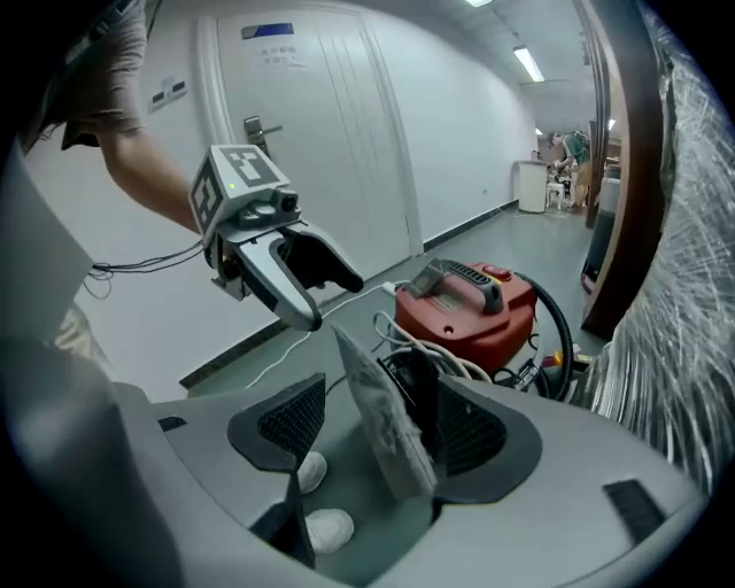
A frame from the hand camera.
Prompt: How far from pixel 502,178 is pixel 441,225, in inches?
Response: 60.6

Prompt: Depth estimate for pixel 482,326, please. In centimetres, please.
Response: 19.8

